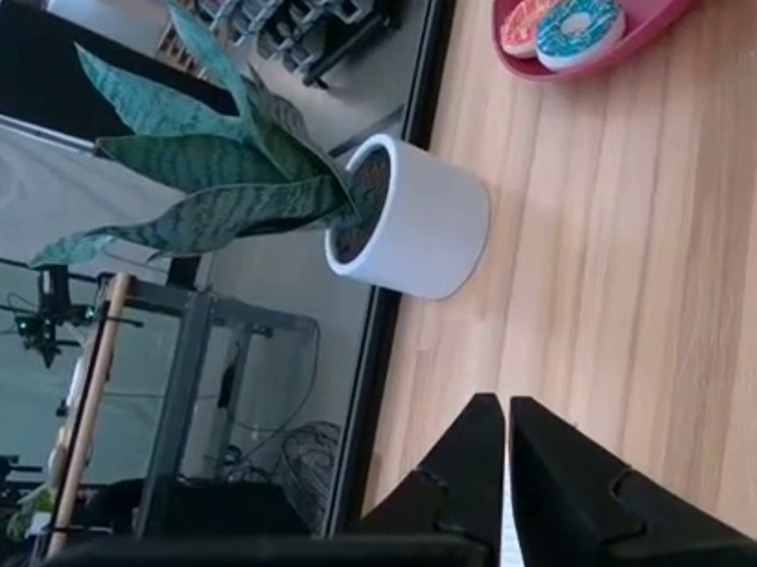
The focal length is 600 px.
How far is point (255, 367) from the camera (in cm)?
284.1
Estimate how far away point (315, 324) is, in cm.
266.2
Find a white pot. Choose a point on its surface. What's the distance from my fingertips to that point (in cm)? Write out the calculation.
Where the fingertips would meet: pixel (506, 429), depth ≈ 11.0 cm
White pot: pixel (415, 260), depth ≈ 37.7 cm
Forward = object depth - fingertip depth = 37.7 - 11.0 = 26.7 cm
Right of the fingertips ≈ -3.2 cm
Down from the fingertips ≈ -6.0 cm
Total distance = √(forward² + right² + down²) = √(26.7² + (-3.2)² + (-6.0)²) = 27.6 cm
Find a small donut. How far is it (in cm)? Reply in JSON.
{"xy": [582, 24], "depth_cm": 31.8}
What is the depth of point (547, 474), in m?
0.076
